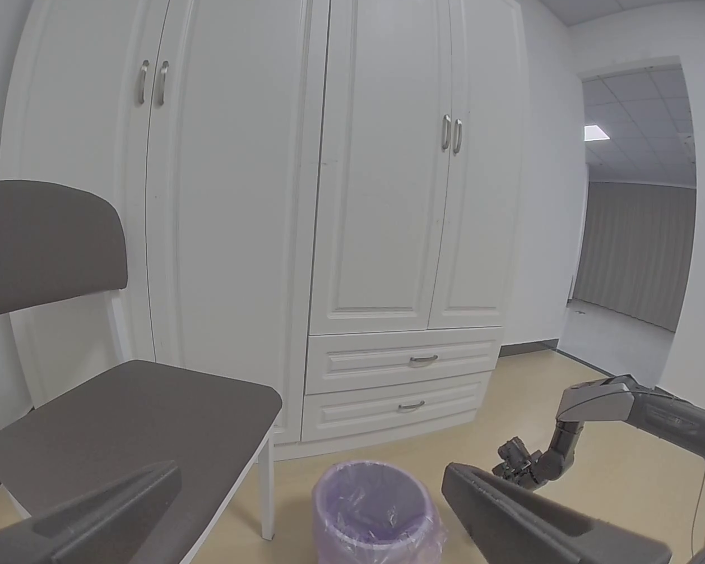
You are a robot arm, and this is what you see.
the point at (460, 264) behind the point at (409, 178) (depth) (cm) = 13
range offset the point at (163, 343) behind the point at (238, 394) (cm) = 16
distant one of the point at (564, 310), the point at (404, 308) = point at (564, 310)
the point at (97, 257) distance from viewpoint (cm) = 42
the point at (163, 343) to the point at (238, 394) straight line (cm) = 32
